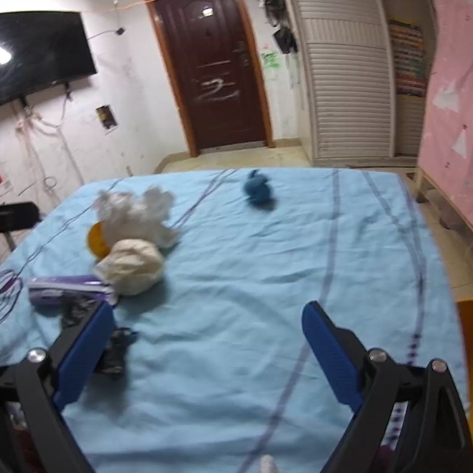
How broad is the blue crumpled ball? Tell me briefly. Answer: A grasp on the blue crumpled ball requires a jaw opening of about 1.1 inches.
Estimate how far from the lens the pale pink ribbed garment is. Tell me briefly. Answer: There isn't a pale pink ribbed garment in this view.
